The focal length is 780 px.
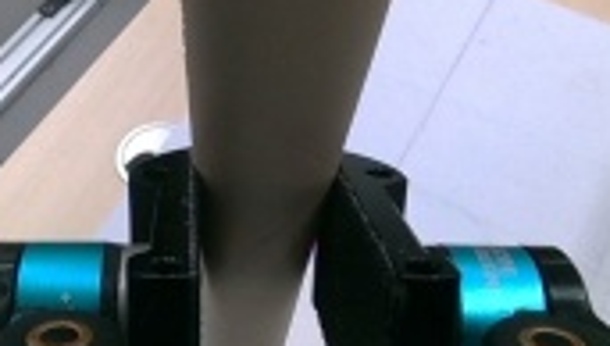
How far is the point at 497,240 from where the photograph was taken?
0.47m

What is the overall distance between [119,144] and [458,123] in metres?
0.22

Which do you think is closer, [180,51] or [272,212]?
[272,212]

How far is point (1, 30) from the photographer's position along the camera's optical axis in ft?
4.53

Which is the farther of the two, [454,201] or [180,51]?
[180,51]

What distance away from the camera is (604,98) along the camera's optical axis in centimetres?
53.7

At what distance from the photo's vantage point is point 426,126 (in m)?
0.51

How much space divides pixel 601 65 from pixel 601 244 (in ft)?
0.46

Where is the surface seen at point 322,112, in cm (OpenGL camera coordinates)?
(0.2, 0.7, -8.7)

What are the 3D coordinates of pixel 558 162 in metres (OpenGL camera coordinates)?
(0.153, 0.006, -0.504)

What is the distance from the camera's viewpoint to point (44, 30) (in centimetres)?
138.9

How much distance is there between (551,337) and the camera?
0.239 feet

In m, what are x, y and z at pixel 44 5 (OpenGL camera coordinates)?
(-0.492, 0.317, -1.410)

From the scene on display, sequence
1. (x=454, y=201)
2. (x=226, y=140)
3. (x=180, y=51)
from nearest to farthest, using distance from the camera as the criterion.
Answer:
(x=226, y=140) < (x=454, y=201) < (x=180, y=51)

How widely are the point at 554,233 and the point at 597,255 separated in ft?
0.08

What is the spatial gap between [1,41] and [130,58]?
94.8 centimetres

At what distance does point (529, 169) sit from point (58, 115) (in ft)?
1.00

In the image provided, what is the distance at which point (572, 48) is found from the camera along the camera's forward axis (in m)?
0.56

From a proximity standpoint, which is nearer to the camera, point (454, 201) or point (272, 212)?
point (272, 212)

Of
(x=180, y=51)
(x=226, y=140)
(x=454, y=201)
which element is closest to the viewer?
(x=226, y=140)

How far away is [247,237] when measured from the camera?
0.10 metres

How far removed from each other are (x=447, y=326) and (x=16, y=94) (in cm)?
134.4

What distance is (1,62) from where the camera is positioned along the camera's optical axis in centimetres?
133.7
